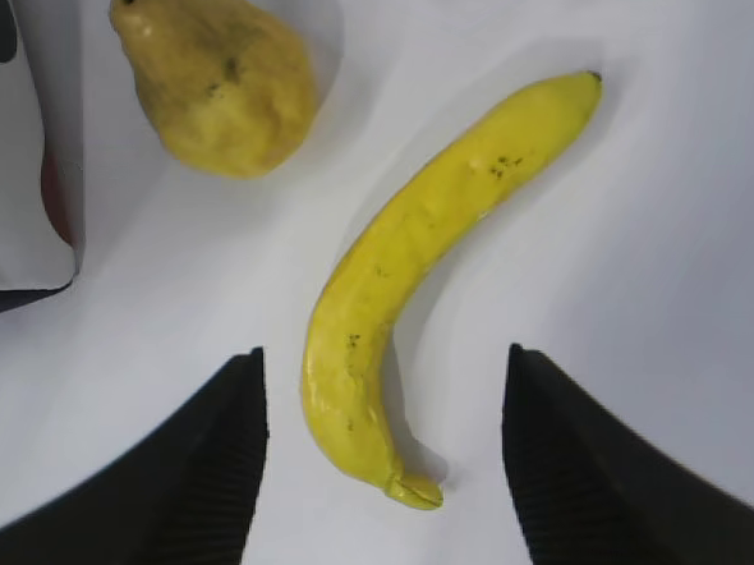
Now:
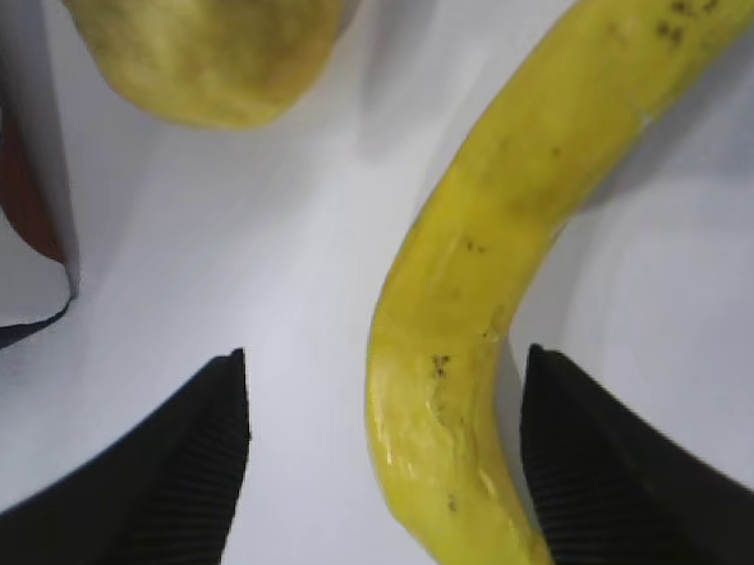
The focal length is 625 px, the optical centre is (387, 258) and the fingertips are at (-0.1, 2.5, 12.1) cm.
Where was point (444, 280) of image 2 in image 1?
[361, 290]
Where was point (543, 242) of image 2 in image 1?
[420, 274]
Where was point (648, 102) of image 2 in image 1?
[482, 206]
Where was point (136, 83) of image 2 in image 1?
[183, 147]
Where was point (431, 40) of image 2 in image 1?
[365, 139]
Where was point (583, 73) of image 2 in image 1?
[451, 185]
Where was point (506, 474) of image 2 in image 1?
[380, 413]
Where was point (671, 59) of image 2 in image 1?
[496, 186]
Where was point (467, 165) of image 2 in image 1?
[382, 226]
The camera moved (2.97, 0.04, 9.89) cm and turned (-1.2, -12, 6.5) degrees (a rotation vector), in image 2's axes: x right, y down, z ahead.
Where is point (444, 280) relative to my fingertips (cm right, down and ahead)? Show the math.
Same point in image 1: (361, 290)
Lens distortion: small
With the camera's turn undone = (361, 290) rotated by (1.2, 12, -6.5) degrees = (496, 272)
Parallax in x = 496 - 444 = 52 px
Pixels from centre = 496 - 387 = 109 px
Depth = (focal length · move right - pixels from centre · move ahead) / parallax = (625 · 2.97 - 109 · 9.89) / 52 = (1856.25 - 1078.01) / 52 = 778.24 / 52 = 15.0 cm
Right of the camera = (x - centre x) · depth / focal length = (444 - 387) · 15.0 / 625 = 1.4 cm
Down from the camera = (y - centre y) · depth / focal length = (280 - 258) · 15.0 / 625 = 0.5 cm
Offset = (right, down, depth) - fingertips = (1.4, 0.5, 15.0) - (-0.1, 2.5, 12.1) = (1.5, -2.0, 2.9) cm
Would the fingertips close on that exact spot? no
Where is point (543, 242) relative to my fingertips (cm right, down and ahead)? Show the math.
Same point in image 1: (420, 274)
Lens distortion: small, but there's too little parallax to triangulate reliably
Depth by eye ≈ 14.3 cm
Right of the camera = (x - centre x) · depth / focal length = (543 - 387) · 14.3 / 625 = 3.6 cm
Down from the camera = (y - centre y) · depth / focal length = (242 - 258) · 14.3 / 625 = -0.4 cm
Offset = (right, down, depth) - fingertips = (3.6, -0.4, 14.3) - (-0.1, 2.5, 12.1) = (3.7, -2.9, 2.2) cm
Would the fingertips close on that exact spot? no
